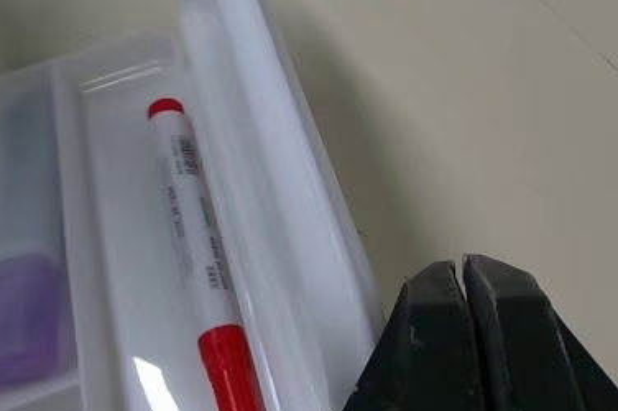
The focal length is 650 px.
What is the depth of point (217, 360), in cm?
17.3
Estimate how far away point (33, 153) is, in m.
0.23
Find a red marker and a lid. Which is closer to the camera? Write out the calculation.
Red marker: pixel (204, 272), depth ≈ 18.7 cm
Lid: pixel (306, 291), depth ≈ 9.7 cm
Depths: 9.7 < 18.7
Closer: lid
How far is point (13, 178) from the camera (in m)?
0.22
